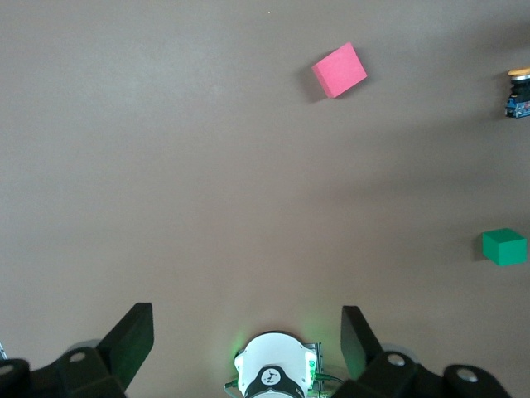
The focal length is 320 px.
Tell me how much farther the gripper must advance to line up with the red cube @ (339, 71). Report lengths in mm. It's 355 millimeters.
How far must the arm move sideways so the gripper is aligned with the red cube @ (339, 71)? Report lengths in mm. Looks like 122 millimeters right.
